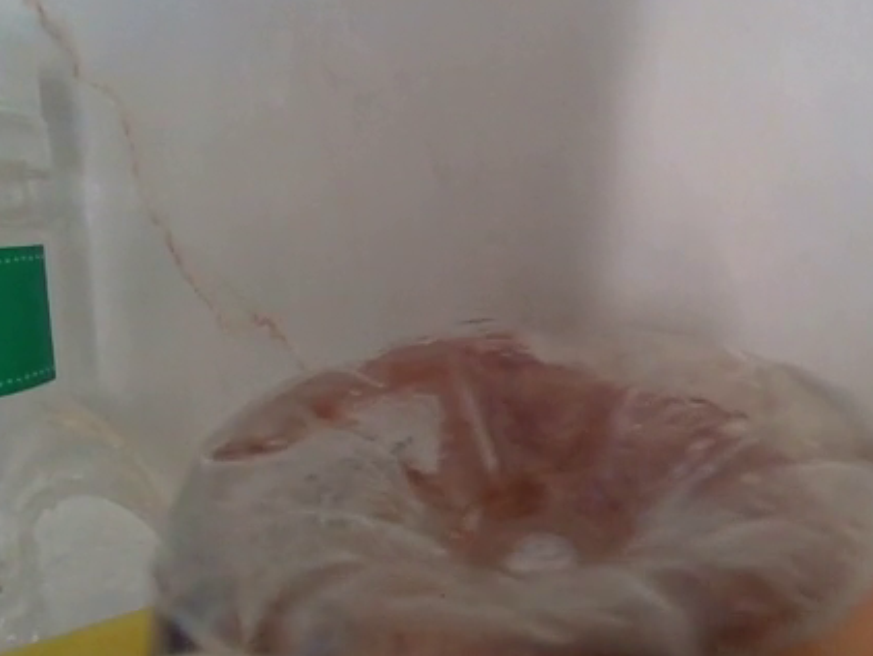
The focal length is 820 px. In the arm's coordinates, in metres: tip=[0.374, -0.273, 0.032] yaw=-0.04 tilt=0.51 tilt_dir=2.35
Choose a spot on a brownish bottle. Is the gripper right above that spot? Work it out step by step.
Brownish bottle: pixel (534, 520)
Where the gripper would land: (598, 577)
Offset right in the picture ≈ -0.001 m
Offset up in the picture ≈ 0.014 m
Picture right, in the arm's axes = (cos(yaw), sin(yaw)) = (cos(-0.04), sin(-0.04)) = (0.999, -0.040)
Picture up, in the arm's axes = (-sin(yaw), cos(yaw)) = (0.040, 0.999)
Move = offset right × picture right + offset up × picture up = -0.001 × (0.999, -0.040) + 0.014 × (0.040, 0.999) = (0.000, 0.014) m
Target = tip + move = (0.374, -0.273) + (0.000, 0.014) = (0.374, -0.259) m
Distance to move = √(0.000² + 0.014²) = 0.014 m
Lined up (within 0.02 m)? 0.014 < 0.02, so yes
